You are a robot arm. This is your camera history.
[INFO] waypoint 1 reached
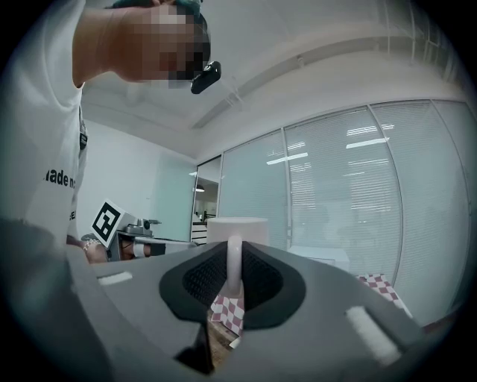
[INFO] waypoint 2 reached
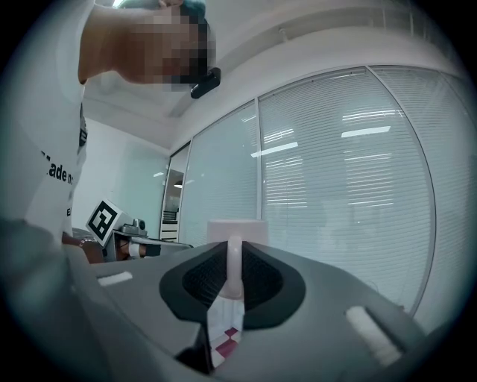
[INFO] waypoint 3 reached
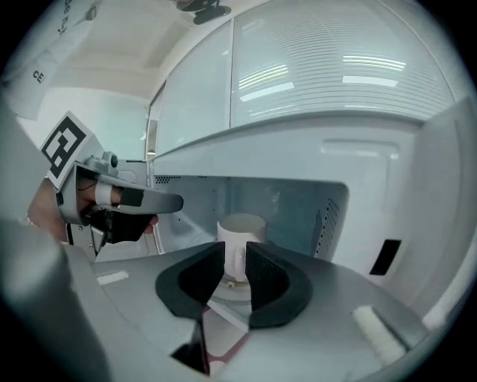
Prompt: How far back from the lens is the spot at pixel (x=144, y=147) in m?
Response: 1.84

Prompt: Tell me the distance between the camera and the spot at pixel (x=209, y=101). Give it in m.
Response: 0.58

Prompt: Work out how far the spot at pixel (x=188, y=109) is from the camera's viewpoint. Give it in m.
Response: 0.73

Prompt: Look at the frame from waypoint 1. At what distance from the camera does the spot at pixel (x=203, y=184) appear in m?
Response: 2.82

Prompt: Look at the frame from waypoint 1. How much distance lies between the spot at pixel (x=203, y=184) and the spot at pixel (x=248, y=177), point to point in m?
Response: 1.55

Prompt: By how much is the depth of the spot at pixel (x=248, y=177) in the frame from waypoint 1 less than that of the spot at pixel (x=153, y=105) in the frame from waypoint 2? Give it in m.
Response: 0.34

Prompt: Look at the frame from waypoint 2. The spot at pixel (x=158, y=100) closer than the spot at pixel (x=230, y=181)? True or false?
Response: false

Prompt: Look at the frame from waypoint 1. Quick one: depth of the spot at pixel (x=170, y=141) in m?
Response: 2.47

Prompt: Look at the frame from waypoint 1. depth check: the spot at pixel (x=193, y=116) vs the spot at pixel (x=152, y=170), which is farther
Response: spot at pixel (x=193, y=116)

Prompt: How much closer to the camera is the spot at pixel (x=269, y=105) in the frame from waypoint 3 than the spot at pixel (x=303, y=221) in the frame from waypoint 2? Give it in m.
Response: 0.20

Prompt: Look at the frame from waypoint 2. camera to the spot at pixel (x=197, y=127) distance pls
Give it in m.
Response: 1.70

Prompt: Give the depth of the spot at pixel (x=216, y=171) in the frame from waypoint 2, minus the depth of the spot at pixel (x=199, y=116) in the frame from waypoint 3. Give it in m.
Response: 0.51

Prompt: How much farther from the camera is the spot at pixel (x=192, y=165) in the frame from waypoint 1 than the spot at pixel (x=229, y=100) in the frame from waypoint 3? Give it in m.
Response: 2.31

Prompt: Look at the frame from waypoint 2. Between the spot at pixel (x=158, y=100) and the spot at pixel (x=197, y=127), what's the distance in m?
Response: 1.63

